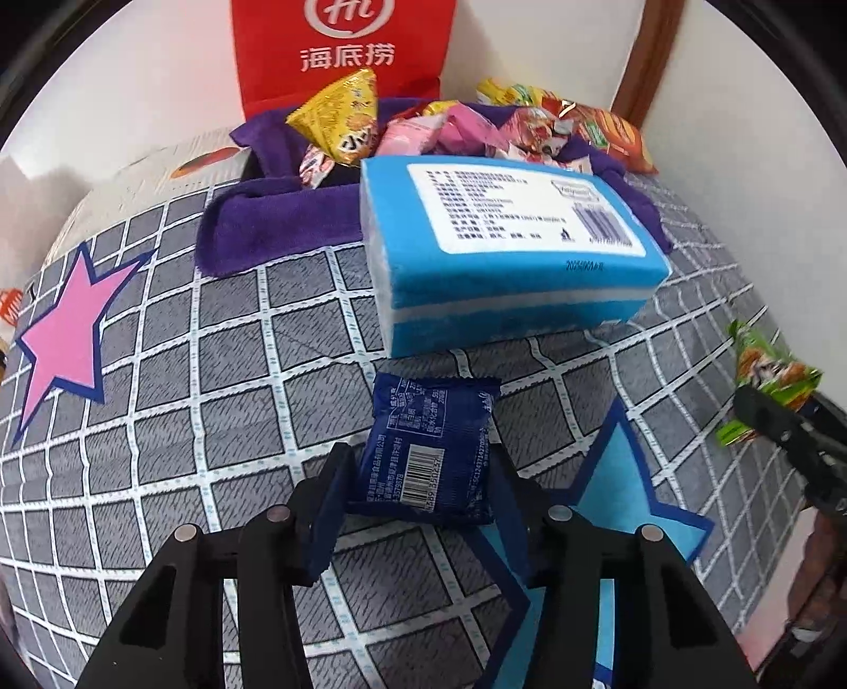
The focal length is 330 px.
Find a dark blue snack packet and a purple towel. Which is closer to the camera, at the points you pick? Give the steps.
Dark blue snack packet: at (424, 460), depth ≈ 11.7 cm
Purple towel: at (266, 219), depth ≈ 15.1 cm
Compare the depths: 11.7 < 15.1
Closer to the camera: dark blue snack packet
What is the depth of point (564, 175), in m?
0.151
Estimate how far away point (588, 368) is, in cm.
15.8
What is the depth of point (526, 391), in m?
0.147
